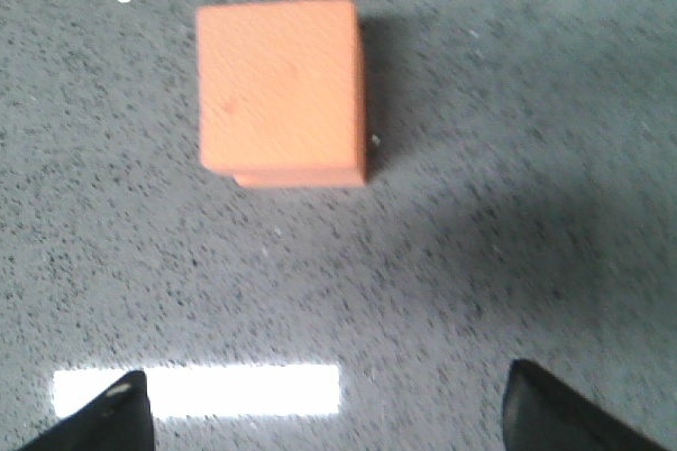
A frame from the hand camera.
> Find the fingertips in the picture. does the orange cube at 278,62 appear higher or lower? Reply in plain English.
In the picture, the orange cube at 278,62 appears higher than the fingertips.
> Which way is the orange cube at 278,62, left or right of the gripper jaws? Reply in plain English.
Compared with the jaws, the orange cube at 278,62 is off to the left.
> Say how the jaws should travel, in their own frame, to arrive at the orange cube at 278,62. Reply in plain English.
The fingertips will meet the orange cube at 278,62 after a gripper-frame move of 2.2 centimetres left, 6.6 centimetres up and 12.1 centimetres forward.
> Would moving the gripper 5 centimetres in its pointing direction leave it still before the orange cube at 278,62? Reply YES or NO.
YES
